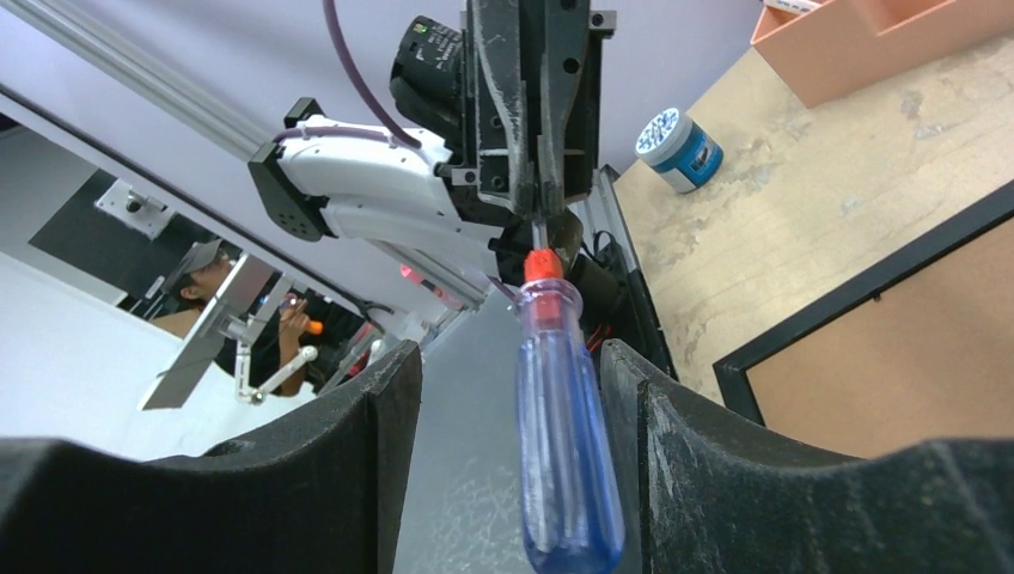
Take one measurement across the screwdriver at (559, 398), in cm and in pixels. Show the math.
Physical size ≈ 1.9 cm
Edges: (518, 402), (598, 396)
Size in the image = √((598 - 518)² + (402 - 396)²) = 80 px
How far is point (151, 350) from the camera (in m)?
2.66
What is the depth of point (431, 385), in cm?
87.8
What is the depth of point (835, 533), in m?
0.05
